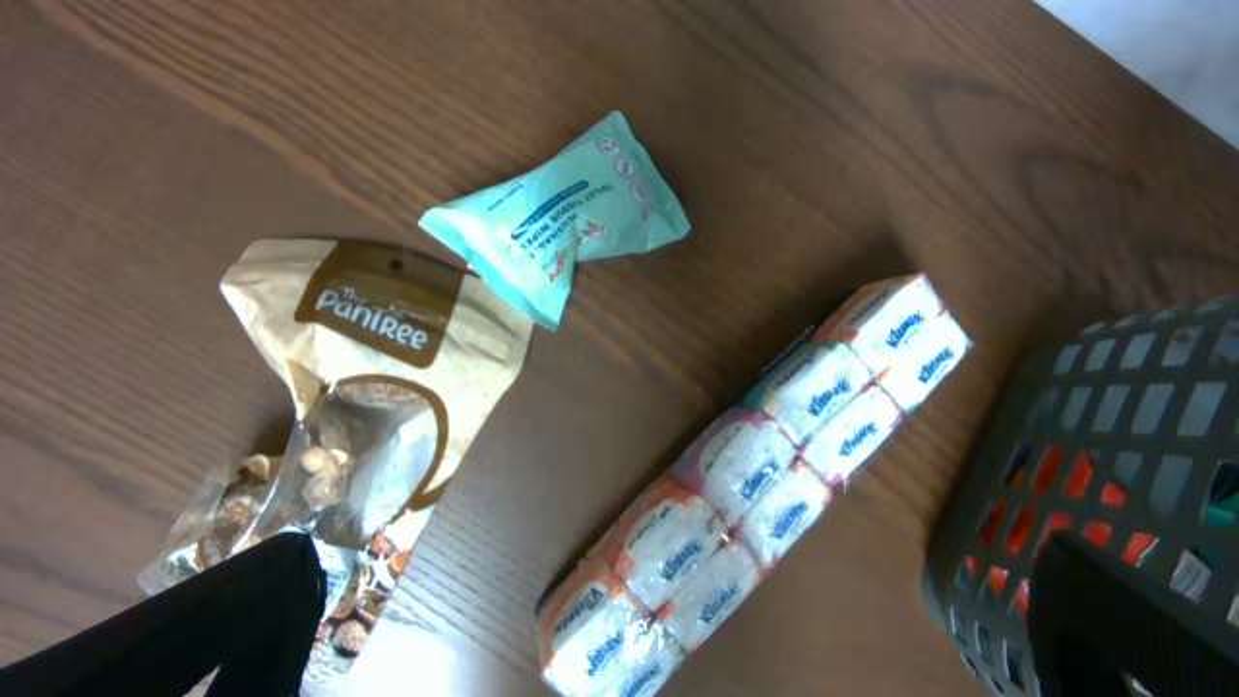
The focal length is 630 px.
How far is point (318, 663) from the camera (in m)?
0.321
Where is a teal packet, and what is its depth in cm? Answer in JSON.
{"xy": [587, 210], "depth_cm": 32.6}
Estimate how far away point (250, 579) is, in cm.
7.8
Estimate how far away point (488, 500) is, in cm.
35.5
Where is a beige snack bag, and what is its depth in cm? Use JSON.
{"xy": [390, 339], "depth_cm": 31.0}
